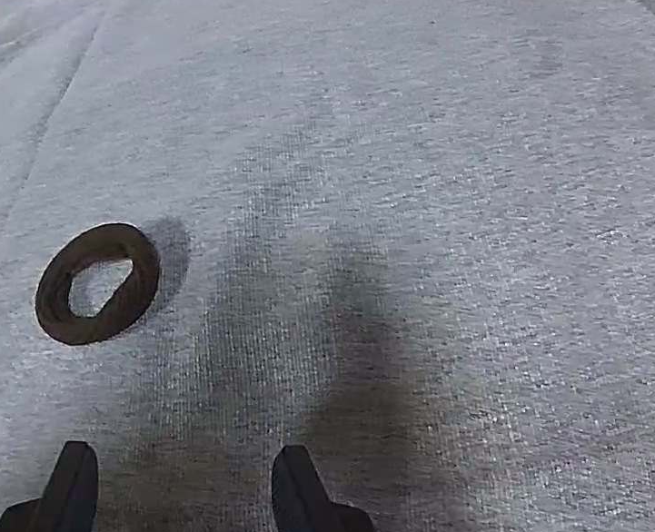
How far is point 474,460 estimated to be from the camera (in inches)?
5.30

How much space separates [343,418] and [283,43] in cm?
19.1

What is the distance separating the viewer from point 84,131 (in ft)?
0.872

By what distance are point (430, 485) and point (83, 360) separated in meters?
0.122

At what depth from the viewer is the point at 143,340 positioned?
0.176 m

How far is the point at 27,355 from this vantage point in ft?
0.604

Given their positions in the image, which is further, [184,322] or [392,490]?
[184,322]

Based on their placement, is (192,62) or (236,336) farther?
(192,62)

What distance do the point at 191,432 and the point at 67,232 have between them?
0.374 feet

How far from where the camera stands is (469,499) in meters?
0.129

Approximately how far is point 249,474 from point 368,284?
67 mm

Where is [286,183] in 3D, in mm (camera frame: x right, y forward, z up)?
(-14, 202, 30)

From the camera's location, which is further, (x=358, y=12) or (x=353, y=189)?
(x=358, y=12)

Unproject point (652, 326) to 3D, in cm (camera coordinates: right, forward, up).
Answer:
(9.6, 14.2, -1.5)

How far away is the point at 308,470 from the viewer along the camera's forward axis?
0.106 m

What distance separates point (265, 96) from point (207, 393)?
137mm

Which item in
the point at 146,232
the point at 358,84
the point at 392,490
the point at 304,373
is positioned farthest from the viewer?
the point at 358,84

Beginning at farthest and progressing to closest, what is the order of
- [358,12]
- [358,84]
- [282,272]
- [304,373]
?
[358,12]
[358,84]
[282,272]
[304,373]

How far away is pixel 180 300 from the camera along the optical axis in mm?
181

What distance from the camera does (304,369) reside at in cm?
16.0

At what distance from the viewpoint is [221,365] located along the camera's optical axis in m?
0.165

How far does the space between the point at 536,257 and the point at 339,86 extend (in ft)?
0.370

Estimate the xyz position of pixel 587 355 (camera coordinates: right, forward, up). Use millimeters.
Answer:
(74, 144, -23)
